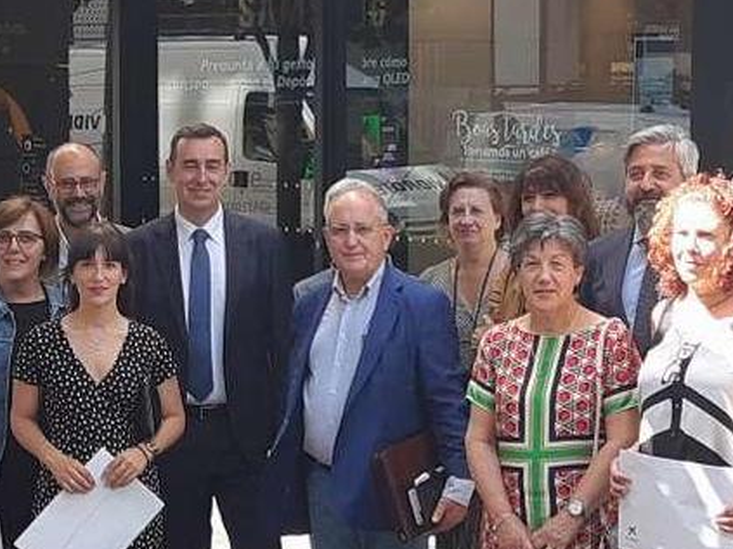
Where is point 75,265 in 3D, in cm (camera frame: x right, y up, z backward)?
(-92, 3, -732)

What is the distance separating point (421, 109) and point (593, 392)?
5621 millimetres

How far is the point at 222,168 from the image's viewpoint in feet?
25.9

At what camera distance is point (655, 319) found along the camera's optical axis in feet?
22.2

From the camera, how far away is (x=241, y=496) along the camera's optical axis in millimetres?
7841

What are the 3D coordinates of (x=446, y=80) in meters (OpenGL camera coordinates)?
(0.41, 1.01, -12.11)

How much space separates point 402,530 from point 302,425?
0.60m

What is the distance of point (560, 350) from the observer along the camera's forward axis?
22.5ft

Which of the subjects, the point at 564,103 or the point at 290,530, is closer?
the point at 290,530

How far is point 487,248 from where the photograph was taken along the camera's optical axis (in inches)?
313

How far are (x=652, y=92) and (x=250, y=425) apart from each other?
3.86 metres

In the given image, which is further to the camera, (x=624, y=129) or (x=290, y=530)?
(x=624, y=129)

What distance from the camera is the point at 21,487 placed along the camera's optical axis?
24.8 feet

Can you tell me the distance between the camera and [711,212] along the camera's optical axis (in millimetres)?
6502

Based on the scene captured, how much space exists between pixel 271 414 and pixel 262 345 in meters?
0.24

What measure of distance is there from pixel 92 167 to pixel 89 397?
107 cm

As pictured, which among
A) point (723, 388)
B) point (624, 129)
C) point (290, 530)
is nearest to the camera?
point (723, 388)

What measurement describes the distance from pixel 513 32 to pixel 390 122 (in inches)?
42.4

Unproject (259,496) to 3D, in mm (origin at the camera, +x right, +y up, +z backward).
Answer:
(-361, -745, -7810)

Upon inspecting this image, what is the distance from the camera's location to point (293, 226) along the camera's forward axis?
13008mm

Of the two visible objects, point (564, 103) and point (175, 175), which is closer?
point (175, 175)

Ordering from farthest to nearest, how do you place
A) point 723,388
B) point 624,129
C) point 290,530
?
point 624,129 → point 290,530 → point 723,388

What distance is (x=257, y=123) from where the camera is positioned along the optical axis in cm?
1301
